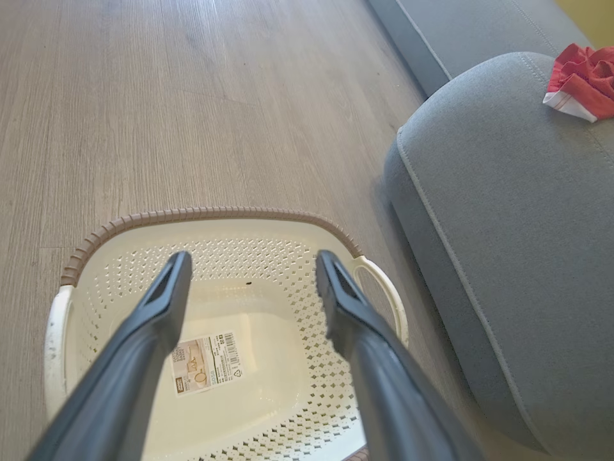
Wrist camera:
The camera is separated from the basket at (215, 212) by 283 mm.
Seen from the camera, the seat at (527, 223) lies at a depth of 443 mm.
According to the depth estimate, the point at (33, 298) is 298 mm from the camera.
